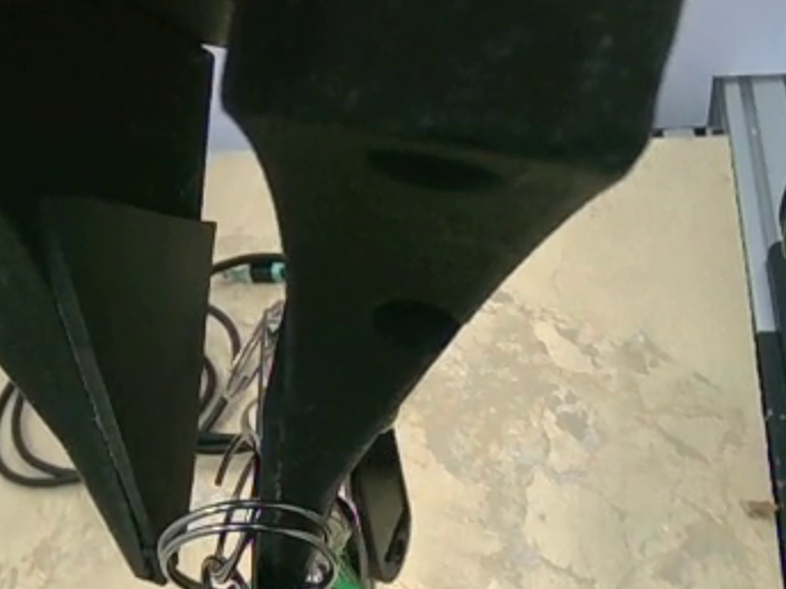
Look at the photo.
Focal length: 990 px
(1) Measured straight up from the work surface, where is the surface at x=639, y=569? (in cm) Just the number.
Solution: 0.0
